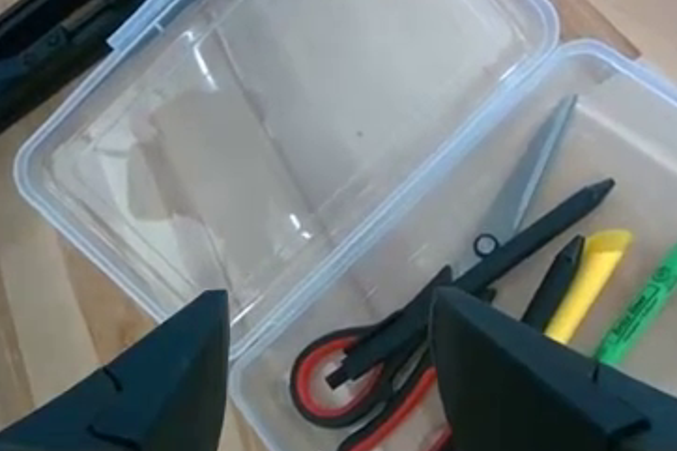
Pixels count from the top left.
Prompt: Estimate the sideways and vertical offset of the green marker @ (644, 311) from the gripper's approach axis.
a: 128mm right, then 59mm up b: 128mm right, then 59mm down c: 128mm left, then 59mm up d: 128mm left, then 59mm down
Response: b

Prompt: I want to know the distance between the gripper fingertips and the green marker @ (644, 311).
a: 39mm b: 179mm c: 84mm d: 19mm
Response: b

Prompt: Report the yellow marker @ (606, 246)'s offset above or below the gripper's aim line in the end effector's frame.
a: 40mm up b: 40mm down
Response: b

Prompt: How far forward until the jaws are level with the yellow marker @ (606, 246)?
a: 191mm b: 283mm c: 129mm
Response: c

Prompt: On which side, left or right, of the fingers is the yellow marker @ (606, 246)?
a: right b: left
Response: a

